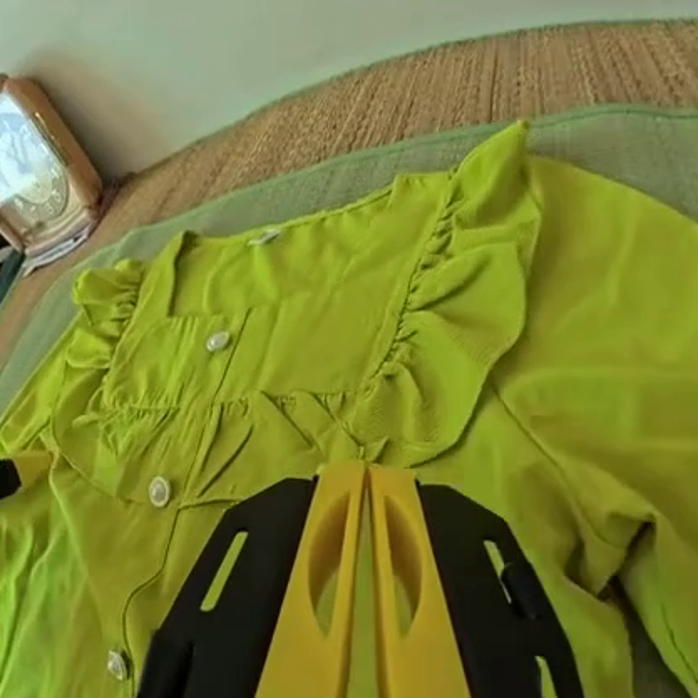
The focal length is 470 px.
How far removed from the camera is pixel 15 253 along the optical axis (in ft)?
3.35

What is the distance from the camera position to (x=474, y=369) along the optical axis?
0.23 m

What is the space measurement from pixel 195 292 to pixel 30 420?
262 millimetres

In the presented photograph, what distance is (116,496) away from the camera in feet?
1.09

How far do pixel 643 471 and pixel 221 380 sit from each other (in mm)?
287

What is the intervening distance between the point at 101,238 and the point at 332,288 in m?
0.62

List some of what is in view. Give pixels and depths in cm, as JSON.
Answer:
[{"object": "clock", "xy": [14, 161], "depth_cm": 83.5}]

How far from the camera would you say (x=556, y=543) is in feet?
0.52

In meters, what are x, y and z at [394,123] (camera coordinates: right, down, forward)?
(0.047, -0.251, 0.500)

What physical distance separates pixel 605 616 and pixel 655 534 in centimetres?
3.6

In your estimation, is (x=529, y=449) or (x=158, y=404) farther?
(x=158, y=404)

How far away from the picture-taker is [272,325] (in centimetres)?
36.2

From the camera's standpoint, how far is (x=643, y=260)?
0.799 feet

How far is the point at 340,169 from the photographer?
18.79 inches

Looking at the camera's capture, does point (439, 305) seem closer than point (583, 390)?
No

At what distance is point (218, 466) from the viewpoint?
29.6 centimetres

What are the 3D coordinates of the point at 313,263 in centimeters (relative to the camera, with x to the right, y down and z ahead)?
(-2.9, -7.1, 39.0)

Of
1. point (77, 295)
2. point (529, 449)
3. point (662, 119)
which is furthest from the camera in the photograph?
point (77, 295)
